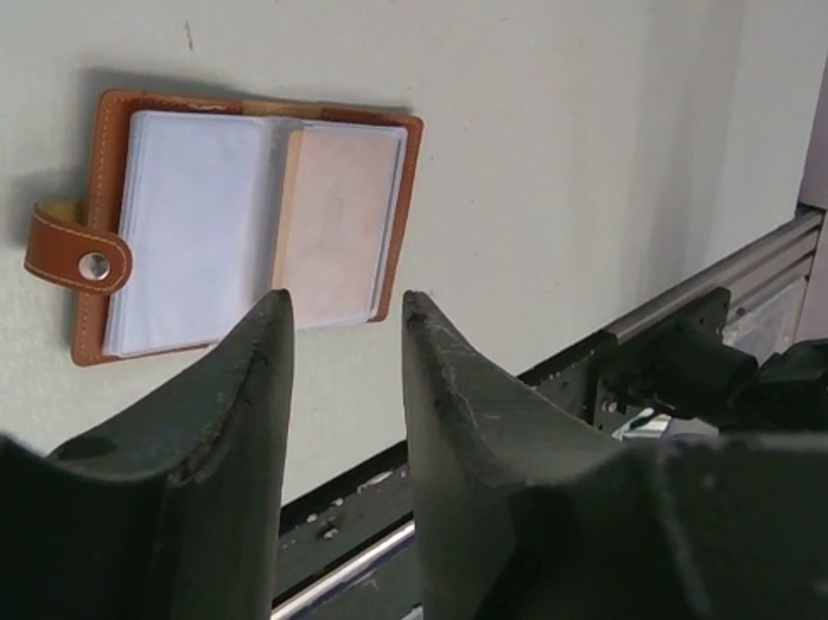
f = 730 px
- Suppose a half-photo thumbnail must exclude the part of the card holder located at (250, 224). Which half, left or right, should it show?
- Right.
- If the card holder located at (250, 224) were pushed directly toward the centre of the photo, which way would it move in the image, left or right?
- Right.
